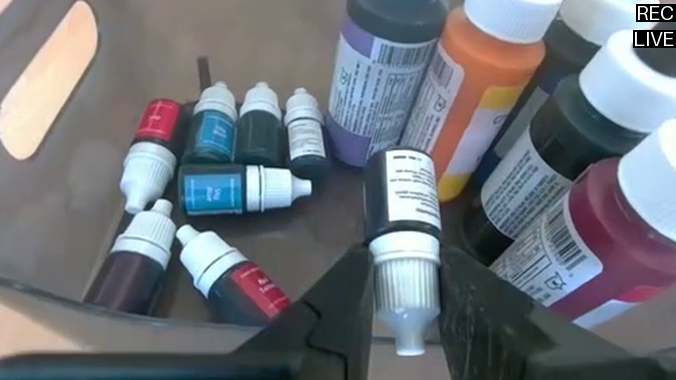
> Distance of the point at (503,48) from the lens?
Approx. 0.13 m
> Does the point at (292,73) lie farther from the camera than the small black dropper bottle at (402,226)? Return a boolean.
True
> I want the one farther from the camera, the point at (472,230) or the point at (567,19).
The point at (472,230)
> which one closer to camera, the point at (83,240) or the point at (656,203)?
The point at (656,203)
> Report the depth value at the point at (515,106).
Approx. 0.16 m
